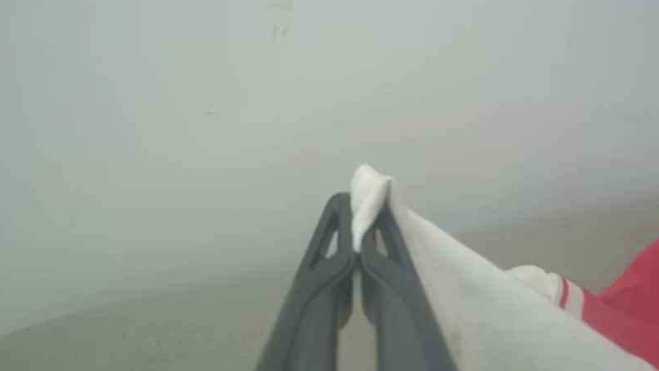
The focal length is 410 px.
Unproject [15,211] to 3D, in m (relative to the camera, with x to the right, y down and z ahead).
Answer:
(-0.433, 0.036, 0.588)

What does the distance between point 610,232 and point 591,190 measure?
0.748ft

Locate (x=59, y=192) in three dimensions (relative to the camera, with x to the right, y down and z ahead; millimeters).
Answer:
(-367, 9, 581)

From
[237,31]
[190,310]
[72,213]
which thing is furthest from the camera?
[72,213]

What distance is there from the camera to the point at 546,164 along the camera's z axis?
0.61 meters

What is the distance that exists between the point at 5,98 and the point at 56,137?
2.86 inches

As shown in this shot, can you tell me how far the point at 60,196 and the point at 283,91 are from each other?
0.34 metres

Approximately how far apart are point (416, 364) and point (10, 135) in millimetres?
654

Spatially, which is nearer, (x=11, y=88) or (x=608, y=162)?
(x=11, y=88)

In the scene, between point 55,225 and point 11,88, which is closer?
point 11,88

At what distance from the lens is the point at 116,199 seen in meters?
0.59

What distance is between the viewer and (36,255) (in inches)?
24.19

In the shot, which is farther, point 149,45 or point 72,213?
point 72,213

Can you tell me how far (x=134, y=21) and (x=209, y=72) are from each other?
10.3 cm

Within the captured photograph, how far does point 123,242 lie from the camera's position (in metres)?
0.61

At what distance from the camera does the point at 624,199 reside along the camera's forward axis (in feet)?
2.13

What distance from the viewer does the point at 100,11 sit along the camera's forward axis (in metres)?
0.50

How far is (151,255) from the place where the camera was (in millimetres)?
626

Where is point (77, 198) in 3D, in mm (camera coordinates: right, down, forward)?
(-347, 17, 586)

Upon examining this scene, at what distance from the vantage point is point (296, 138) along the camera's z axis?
1.873 feet

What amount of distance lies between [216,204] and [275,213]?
0.275 ft

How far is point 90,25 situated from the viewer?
1.661 ft

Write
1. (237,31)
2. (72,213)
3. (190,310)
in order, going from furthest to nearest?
(72,213) → (237,31) → (190,310)
